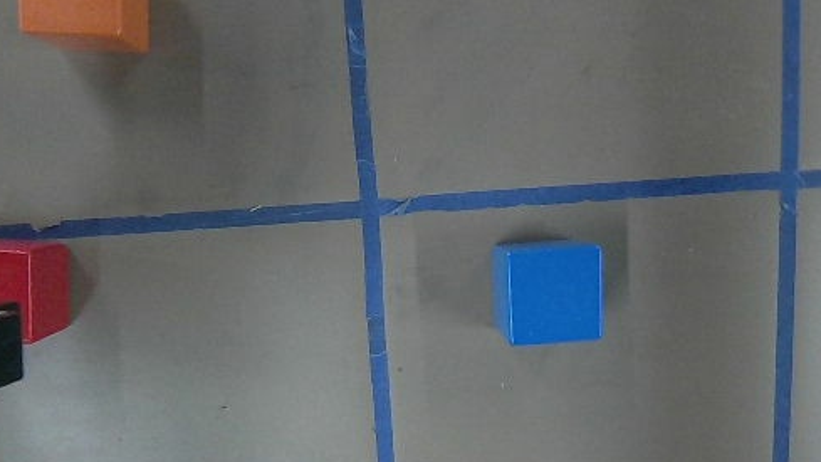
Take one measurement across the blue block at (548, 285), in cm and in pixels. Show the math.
Actual size ~ 5.1 cm
Edge pixels: (548, 242), (548, 343)
Size in the image = 343 - 242 = 101 px
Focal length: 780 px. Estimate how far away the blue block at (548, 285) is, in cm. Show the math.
Depth = focal length * actual size / size in the image = 780 * 5.1 / 101 = 39.4 cm
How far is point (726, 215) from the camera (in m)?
0.441
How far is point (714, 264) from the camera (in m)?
0.446
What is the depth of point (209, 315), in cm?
44.8
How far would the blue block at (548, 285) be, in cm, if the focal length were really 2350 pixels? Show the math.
Depth = focal length * actual size / size in the image = 2350 * 5.1 / 101 = 118.7 cm
